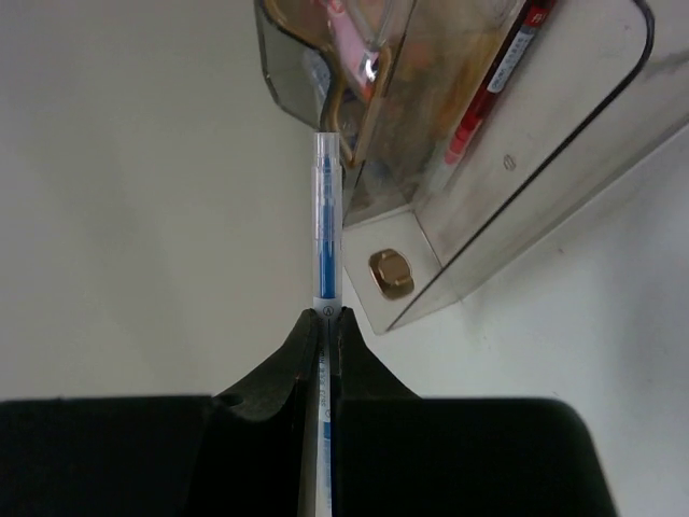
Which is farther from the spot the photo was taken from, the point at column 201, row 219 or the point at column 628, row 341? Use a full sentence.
Measured from the camera, the farther of the point at column 201, row 219 and the point at column 628, row 341 is the point at column 201, row 219.
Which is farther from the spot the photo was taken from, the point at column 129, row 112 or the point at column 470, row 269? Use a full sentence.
Measured from the camera, the farther of the point at column 129, row 112 and the point at column 470, row 269 is the point at column 129, row 112.
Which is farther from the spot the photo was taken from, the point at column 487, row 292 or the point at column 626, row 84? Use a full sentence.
Measured from the camera, the farther of the point at column 487, row 292 and the point at column 626, row 84 is the point at column 487, row 292.
